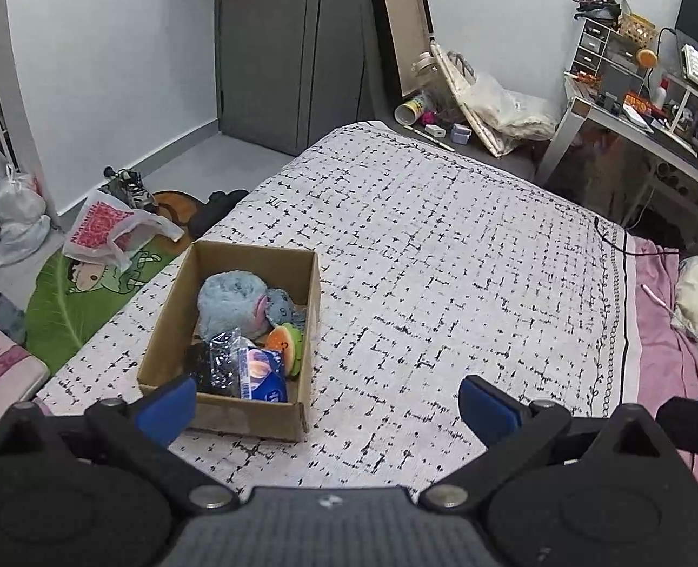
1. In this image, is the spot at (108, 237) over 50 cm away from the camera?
Yes.
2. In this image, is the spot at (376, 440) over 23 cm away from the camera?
Yes.
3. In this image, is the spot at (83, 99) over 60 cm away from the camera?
Yes.
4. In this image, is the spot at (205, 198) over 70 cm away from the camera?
Yes.
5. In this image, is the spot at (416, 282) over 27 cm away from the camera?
Yes.
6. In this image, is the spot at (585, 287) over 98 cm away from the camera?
No.
